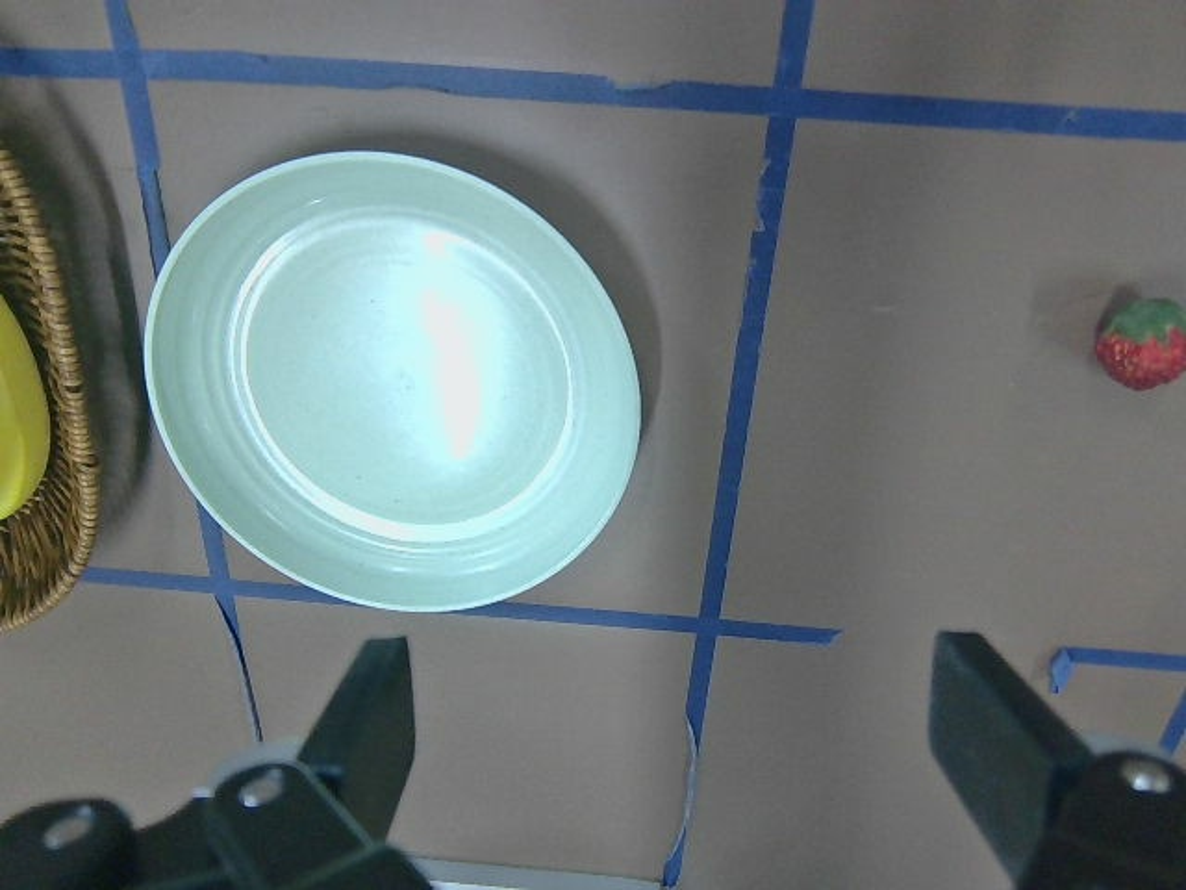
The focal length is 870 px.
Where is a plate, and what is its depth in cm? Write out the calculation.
Position in the image: (393, 379)
Endpoints: (213, 202), (569, 558)
Apparent span = √((569 − 213)² + (558 − 202)²) = 503 px
Actual span ≈ 19.2 cm
Depth = focal length × actual span ÷ apparent span = 870 × 19.2 ÷ 503 = 33.2 cm
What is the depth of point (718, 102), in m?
0.31
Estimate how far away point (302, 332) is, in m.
0.35
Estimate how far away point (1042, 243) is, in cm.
32.2
